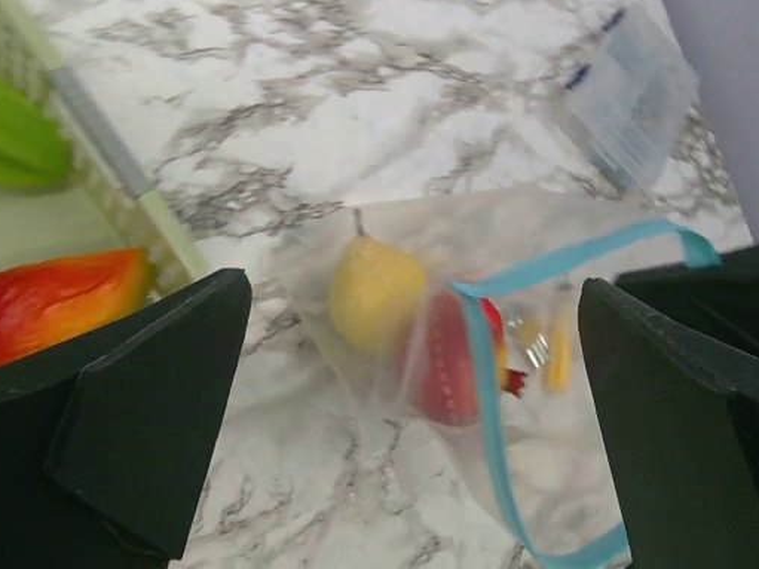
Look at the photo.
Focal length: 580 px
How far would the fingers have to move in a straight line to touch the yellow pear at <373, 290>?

It measures 240mm.

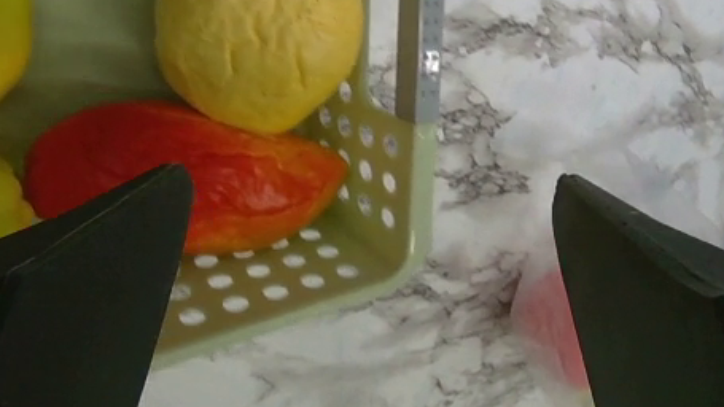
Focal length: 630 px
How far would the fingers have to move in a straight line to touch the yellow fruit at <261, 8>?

It measures 76mm.

